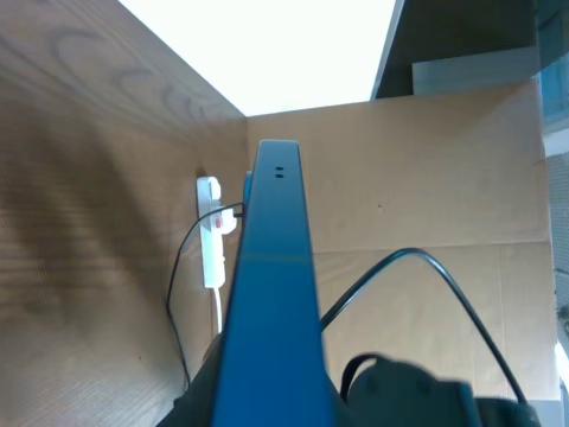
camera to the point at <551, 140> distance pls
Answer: About 118.8in
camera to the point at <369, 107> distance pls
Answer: About 42.1in
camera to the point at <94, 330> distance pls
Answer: About 15.4in
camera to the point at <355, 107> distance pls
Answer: About 42.4in
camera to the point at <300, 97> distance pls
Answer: About 38.4in
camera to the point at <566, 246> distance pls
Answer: About 134.1in
